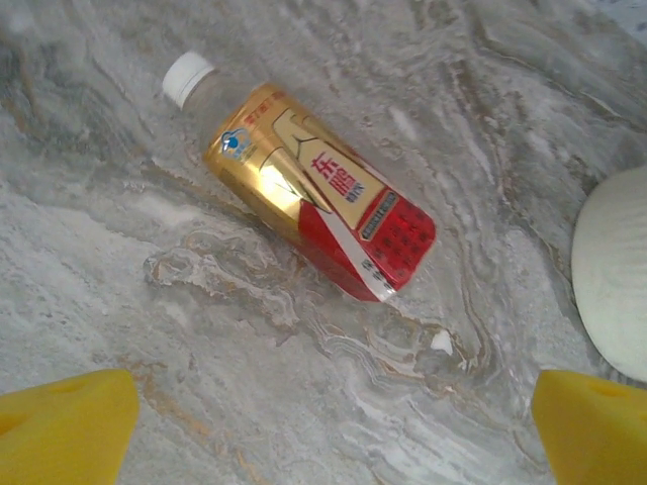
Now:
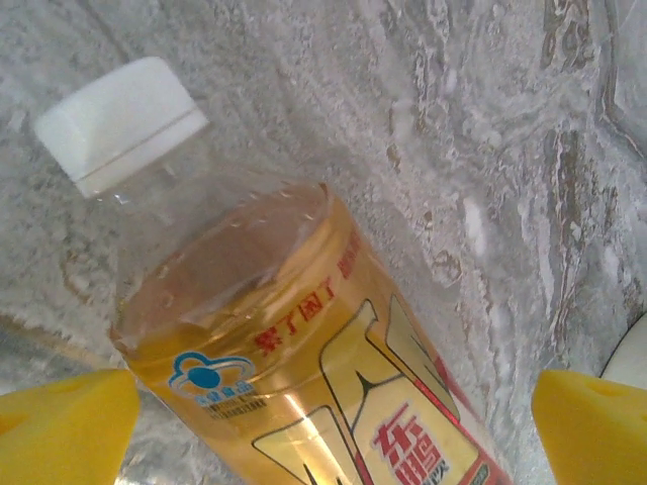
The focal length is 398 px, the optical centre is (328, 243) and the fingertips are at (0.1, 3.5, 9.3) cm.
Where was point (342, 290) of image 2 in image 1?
[275, 103]
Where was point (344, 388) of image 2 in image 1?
[288, 140]
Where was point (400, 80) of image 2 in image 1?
[326, 51]
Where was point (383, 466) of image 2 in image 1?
[320, 178]
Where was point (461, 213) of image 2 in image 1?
[390, 116]
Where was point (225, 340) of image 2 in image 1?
[233, 122]
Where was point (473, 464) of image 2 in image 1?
[382, 190]
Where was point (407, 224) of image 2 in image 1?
[354, 124]
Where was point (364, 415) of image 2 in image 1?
[302, 153]
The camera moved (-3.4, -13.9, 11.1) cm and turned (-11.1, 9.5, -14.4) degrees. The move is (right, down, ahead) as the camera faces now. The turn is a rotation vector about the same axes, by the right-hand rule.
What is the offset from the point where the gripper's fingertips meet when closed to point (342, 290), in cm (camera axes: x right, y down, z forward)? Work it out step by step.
Match in image 1: (275, 103)
Lens distortion: small
Corrected for the turn = (275, 103) rotated by (11.1, -9.5, 14.4) degrees = (250, -16)
Disparity in y = -16 - 290 = -306 px
Pixels from centre = -16 - 243 = -259 px
Depth = (focal length × move down - pixels from centre × move ahead) / disparity = (398 × (-13.9) - (-259) × 11.1) / (-306) = (-5532.2 - (-2874.9)) / (-306) = -2657.3 / (-306) = 8.7 cm
Right of the camera = (x - centre x) × depth / focal length = (342 - 328) × 8.7 / 398 = 0.3 cm
Down from the camera = (y - centre y) × depth / focal length = (290 - 243) × 8.7 / 398 = 1.0 cm
From the fingertips = (right, down, depth) - fingertips = (0.3, 1.0, 8.7) - (0.1, 3.5, 9.3) = (0.2, -2.5, -0.6) cm
Between the fingers? no
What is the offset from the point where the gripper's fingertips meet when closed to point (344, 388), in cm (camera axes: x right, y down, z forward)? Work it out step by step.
Match in image 1: (288, 140)
Lens distortion: small
Corrected for the turn = (288, 140) rotated by (11.1, -9.5, 14.4) degrees = (255, 32)
Disparity in y = 32 - 388 = -356 px
Pixels from centre = 32 - 243 = -211 px
Depth = (focal length × move down - pixels from centre × move ahead) / disparity = (398 × (-13.9) - (-211) × 11.1) / (-356) = (-5532.2 - (-2342.1)) / (-356) = -3190.1 / (-356) = 9.0 cm
Right of the camera = (x - centre x) × depth / focal length = (344 - 328) × 9.0 / 398 = 0.4 cm
Down from the camera = (y - centre y) × depth / focal length = (388 - 243) × 9.0 / 398 = 3.3 cm
From the fingertips = (right, down, depth) - fingertips = (0.4, 3.3, 9.0) - (0.1, 3.5, 9.3) = (0.3, -0.2, -0.3) cm
Between the fingers? yes
